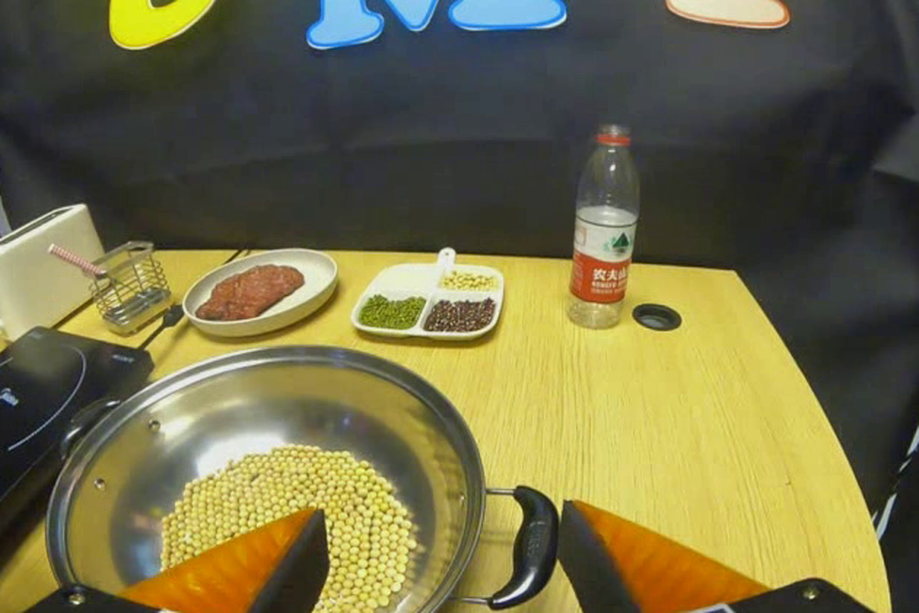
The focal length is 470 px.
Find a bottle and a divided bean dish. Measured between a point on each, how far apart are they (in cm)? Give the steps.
Bottle: at (611, 183), depth ≈ 39.0 cm
Divided bean dish: at (429, 299), depth ≈ 51.5 cm
Gap across the image ≈ 20.4 cm
Depth gap = 51.5 - 39.0 = 12.5 cm
Straight-line distance = sqrt(gap across the image^2 + depth gap^2) = sqrt(20.4^2 + 12.5^2) = 23.9 cm
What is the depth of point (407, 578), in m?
0.22
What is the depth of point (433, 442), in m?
0.28
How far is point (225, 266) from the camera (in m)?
0.60
